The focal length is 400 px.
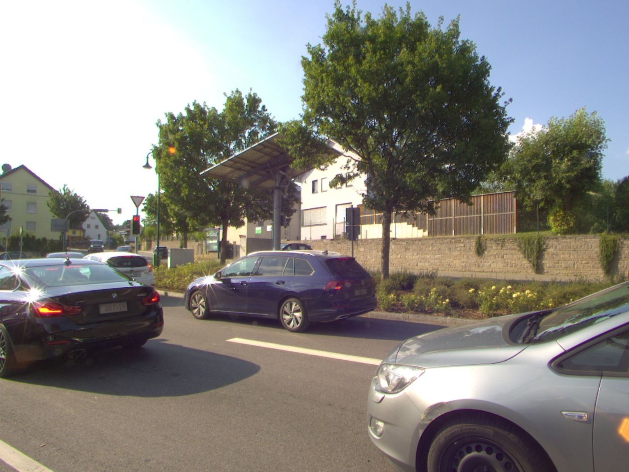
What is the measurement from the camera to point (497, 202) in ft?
80.5

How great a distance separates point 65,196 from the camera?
185 ft

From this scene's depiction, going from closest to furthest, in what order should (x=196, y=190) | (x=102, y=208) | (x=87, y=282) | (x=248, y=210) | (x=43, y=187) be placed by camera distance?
(x=87, y=282) < (x=196, y=190) < (x=248, y=210) < (x=102, y=208) < (x=43, y=187)

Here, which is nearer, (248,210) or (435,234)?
(248,210)

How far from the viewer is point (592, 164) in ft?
66.4

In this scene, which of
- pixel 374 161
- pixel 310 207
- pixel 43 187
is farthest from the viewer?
pixel 43 187

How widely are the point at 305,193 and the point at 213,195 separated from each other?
2705 centimetres

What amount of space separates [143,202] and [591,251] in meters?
24.9

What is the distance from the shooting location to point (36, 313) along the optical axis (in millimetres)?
4812

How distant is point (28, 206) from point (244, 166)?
201 ft

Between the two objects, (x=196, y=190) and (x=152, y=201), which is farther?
(x=152, y=201)

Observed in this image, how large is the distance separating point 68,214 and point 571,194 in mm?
57667

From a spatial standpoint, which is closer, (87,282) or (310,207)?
(87,282)

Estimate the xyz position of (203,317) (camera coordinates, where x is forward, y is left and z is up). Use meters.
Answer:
(8.92, 2.42, -1.72)

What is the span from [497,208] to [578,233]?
16.1ft

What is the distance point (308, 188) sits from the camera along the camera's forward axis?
144 feet

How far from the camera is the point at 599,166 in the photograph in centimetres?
2025

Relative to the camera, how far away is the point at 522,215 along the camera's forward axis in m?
26.0

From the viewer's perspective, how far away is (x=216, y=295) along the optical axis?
8654 millimetres

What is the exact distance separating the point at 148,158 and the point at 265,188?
9.27 meters

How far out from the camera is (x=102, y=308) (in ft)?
17.0

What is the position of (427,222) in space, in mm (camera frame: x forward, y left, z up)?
(29445, -8364, 951)

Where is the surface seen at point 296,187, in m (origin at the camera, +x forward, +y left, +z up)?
(19.63, 0.85, 2.23)
